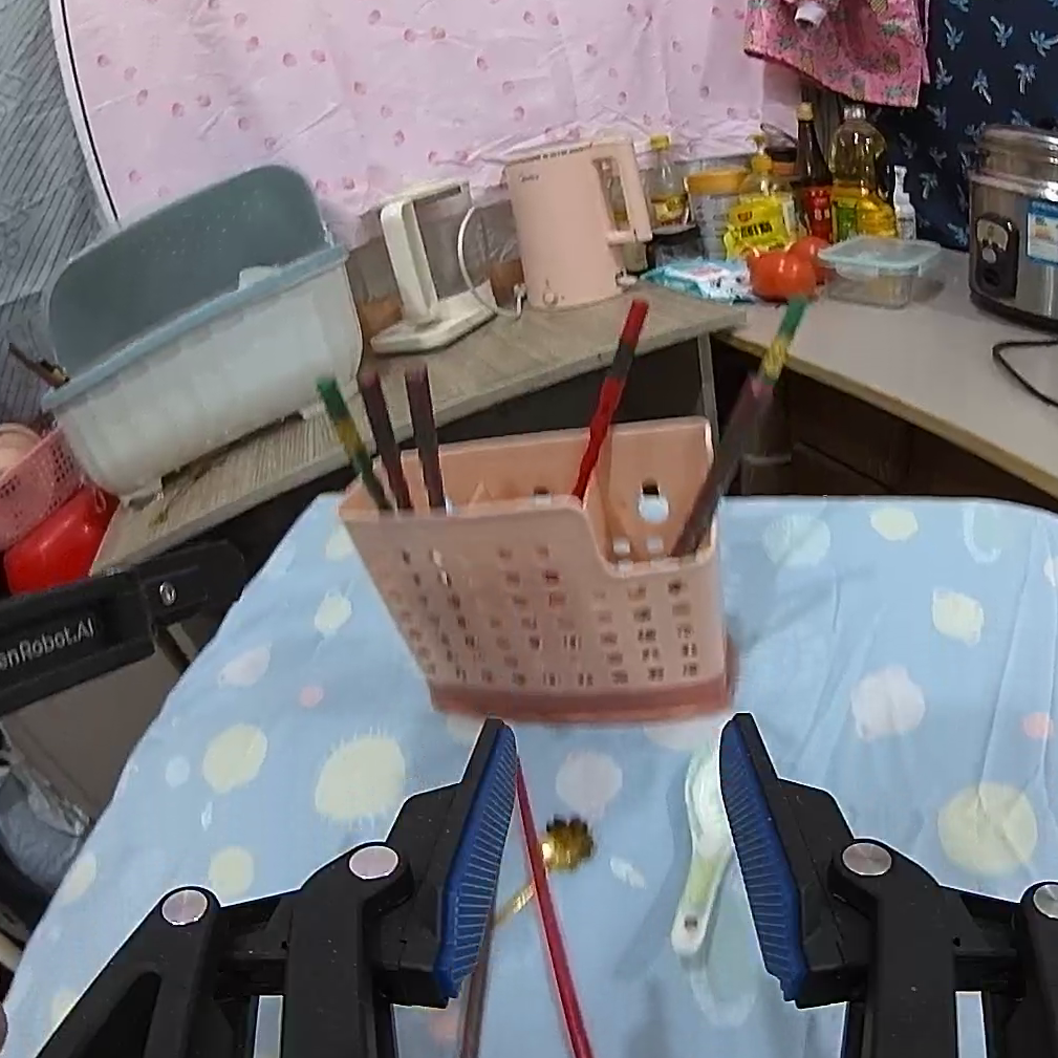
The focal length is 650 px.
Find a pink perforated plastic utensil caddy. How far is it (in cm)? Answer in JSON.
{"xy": [529, 604], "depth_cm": 31.4}
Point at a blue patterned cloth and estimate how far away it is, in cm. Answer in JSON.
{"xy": [977, 670], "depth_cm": 32.5}
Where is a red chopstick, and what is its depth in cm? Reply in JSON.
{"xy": [558, 964], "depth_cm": 25.0}
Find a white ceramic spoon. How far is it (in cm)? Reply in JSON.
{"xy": [709, 826], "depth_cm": 28.8}
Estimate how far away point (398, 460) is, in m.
0.265
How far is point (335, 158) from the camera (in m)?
0.704
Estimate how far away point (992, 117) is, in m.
0.744
